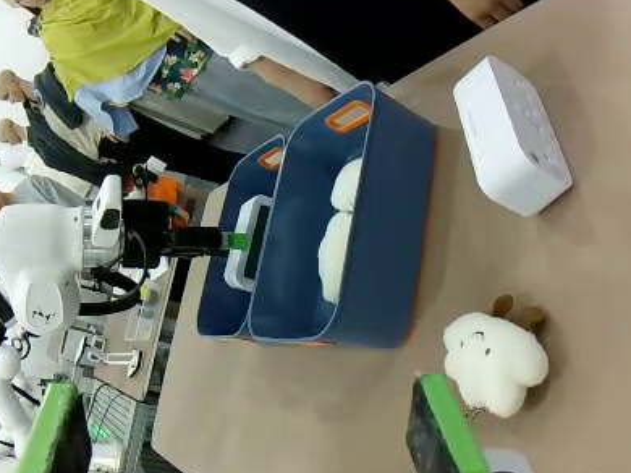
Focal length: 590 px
Am I right that pixel <479, 123> is closer to the camera than pixel <149, 423>, or not?
=> yes
how much farther is pixel <248, 465> compared to pixel <73, 240>
Report lengths in inches. Reply in plain English.
=> Pixel <248, 465> sits 4.9 inches further back.
What's the depth of pixel <34, 255> in this frame in inches? Reply in plain English.
=> I'd say 24.9 inches.
I'd like the distance from the camera to pixel <136, 370>. Report lengths in inches. Reply in plain English.
=> 80.7 inches or so.
Give the depth of pixel <403, 397> relative to the camera. Report lengths in inches. Reply in plain English.
=> The camera is 21.9 inches from pixel <403, 397>.
